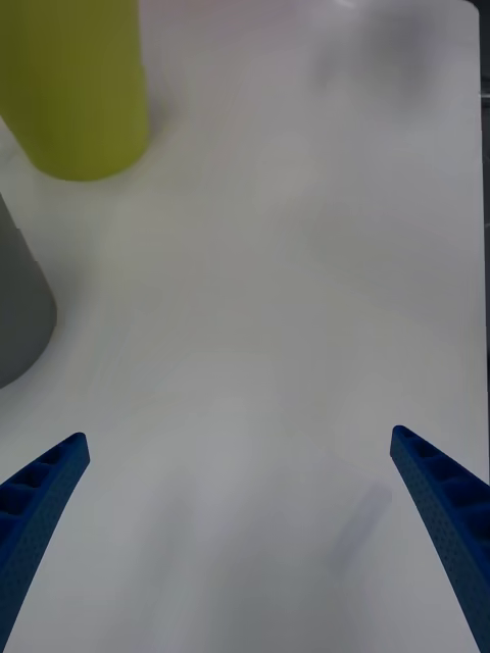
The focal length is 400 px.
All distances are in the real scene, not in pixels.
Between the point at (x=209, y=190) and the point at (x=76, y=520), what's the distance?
about 0.371 m
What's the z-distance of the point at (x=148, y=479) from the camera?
about 0.343 m
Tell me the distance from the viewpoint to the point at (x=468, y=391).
about 0.383 m
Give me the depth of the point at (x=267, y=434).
about 0.362 m
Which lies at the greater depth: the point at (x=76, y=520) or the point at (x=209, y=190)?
the point at (x=209, y=190)
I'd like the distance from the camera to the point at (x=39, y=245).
about 0.439 m
